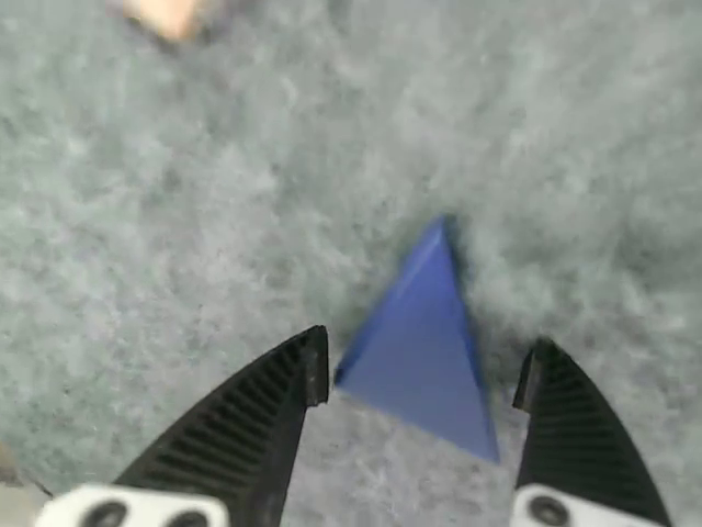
**Question:** What is the direct line distance between the blue triangle near 417,323 and the spot at 323,111?
**Answer:** approx 2 in

**Question:** Measure the straight-line distance from the spot at 169,383 to the spot at 672,189.
**Answer:** About 5 in apart.

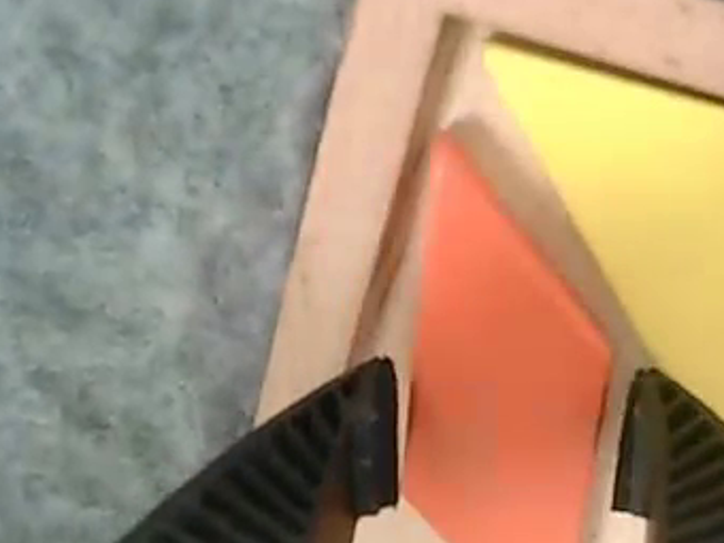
**Question:** What is the direct line distance between the square wooden tray near 341,160 and the spot at 499,45?
**Answer:** approx 1 in

**Question:** Measure the straight-line distance from the spot at 680,15 to the spot at 130,439.
**Answer:** About 4 in apart.

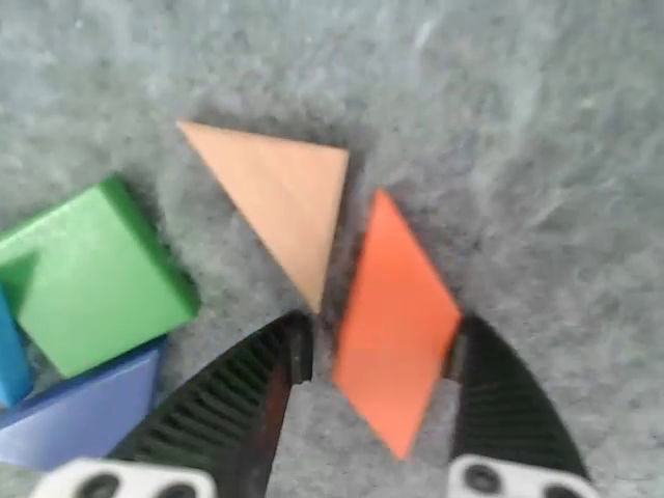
**Question:** What is the direct line distance between the spot at 109,404 and the tan triangle near 281,187?
**Answer:** approx 3 in

**Question:** Measure the straight-line distance from the spot at 103,433 to the spot at 605,149.
**Answer:** About 5 in apart.

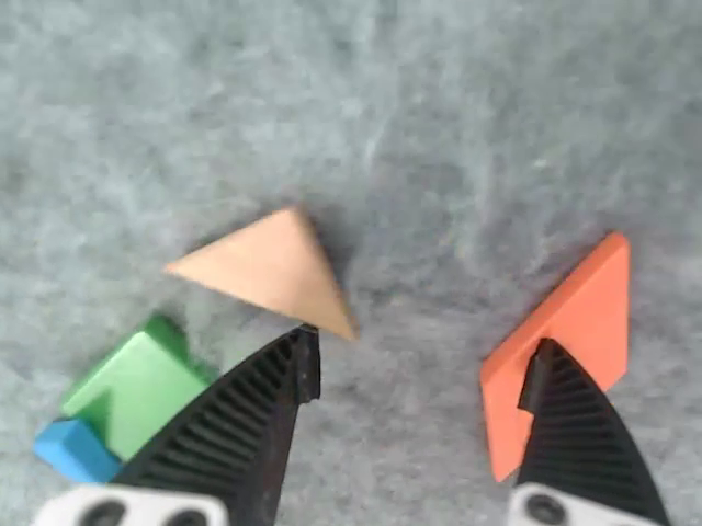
**Question:** What is the direct line distance between the tan triangle near 269,269 and the spot at 501,137?
**Answer:** approx 2 in

**Question:** Measure the straight-line distance from the spot at 67,343 to the spot at 550,347.
**Answer:** About 5 in apart.

